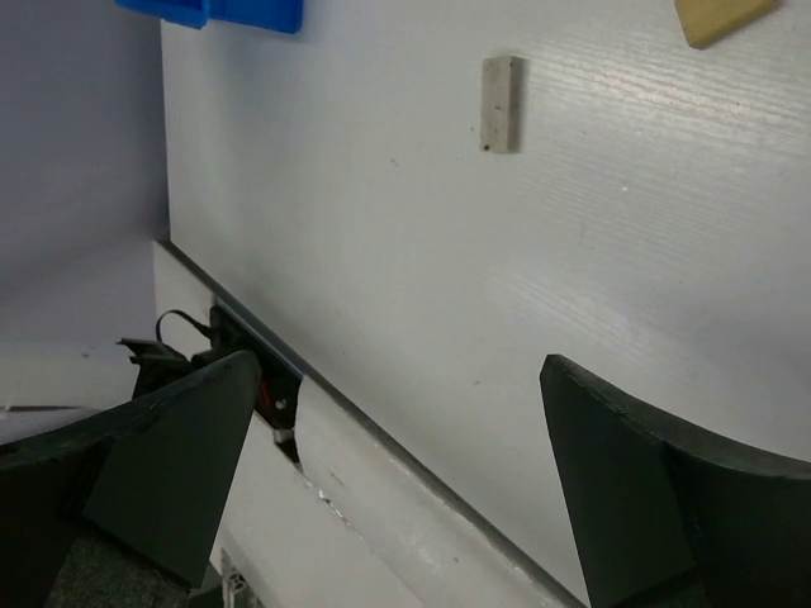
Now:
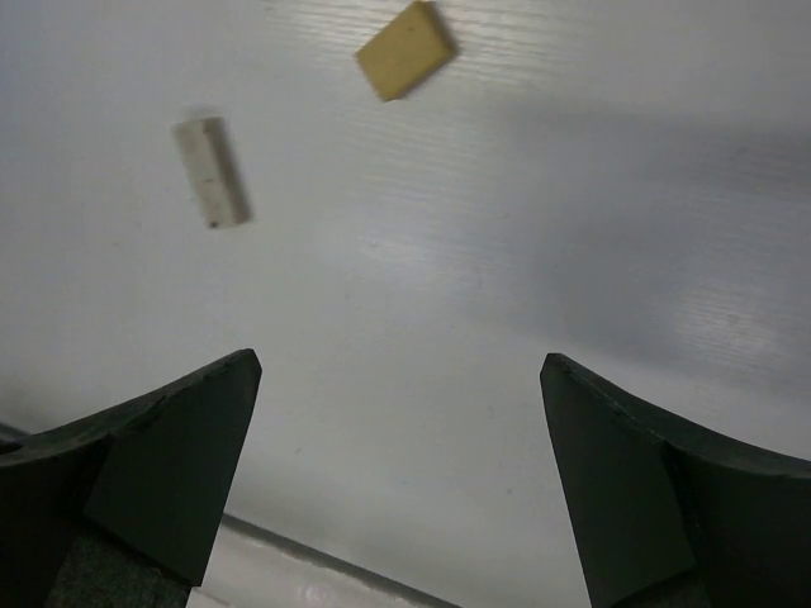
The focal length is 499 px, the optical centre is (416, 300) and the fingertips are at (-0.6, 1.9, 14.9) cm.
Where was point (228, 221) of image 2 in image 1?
[501, 145]
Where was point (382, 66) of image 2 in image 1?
[698, 9]
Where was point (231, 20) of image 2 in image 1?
out of view
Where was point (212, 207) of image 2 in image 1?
[492, 131]
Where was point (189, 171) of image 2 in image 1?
[484, 99]
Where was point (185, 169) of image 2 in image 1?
[481, 97]
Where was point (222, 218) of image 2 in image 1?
[497, 142]
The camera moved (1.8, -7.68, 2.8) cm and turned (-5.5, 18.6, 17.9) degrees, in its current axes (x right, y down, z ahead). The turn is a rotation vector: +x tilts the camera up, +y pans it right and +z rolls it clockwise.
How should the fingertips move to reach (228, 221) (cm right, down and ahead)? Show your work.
Match in image 1: (501, 145)
Lens distortion: small
Corrected for the turn = (501, 145) rotated by (5.5, -18.6, -17.9) degrees = (278, 95)
Parallax in y = 95 - 221 = -126 px
Pixels from centre = 95 - 300 = -205 px
Depth = (focal length * move down - pixels from centre * move ahead) / parallax = (499 * (-7.68) - (-205) * 2.8) / (-126) = (-3832.32 - (-574)) / (-126) = -3258.32 / (-126) = 25.9 cm
Right of the camera = (x - centre x) * depth / focal length = (228 - 416) * 25.9 / 499 = -9.8 cm
Down from the camera = (y - centre y) * depth / focal length = (221 - 300) * 25.9 / 499 = -4.1 cm
From the fingertips = (right, down, depth) - fingertips = (-9.8, -4.1, 25.9) - (-0.6, 1.9, 14.9) = (-9.2, -6.0, 11.0) cm
Between the fingers? no
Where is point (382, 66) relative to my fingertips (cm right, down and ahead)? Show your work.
Match in image 1: (698, 9)
Lens distortion: small
Corrected for the turn = (698, 9) rotated by (5.5, -18.6, -17.9) degrees = (423, -75)
Parallax in y = -75 - 66 = -141 px
Pixels from centre = -75 - 300 = -375 px
Depth = (focal length * move down - pixels from centre * move ahead) / parallax = (499 * (-7.68) - (-375) * 2.8) / (-141) = (-3832.32 - (-1050)) / (-141) = -2782.32 / (-141) = 19.7 cm
Right of the camera = (x - centre x) * depth / focal length = (382 - 416) * 19.7 / 499 = -1.3 cm
Down from the camera = (y - centre y) * depth / focal length = (66 - 300) * 19.7 / 499 = -9.2 cm
From the fingertips = (right, down, depth) - fingertips = (-1.3, -9.2, 19.7) - (-0.6, 1.9, 14.9) = (-0.7, -11.1, 4.8) cm
Between the fingers? no
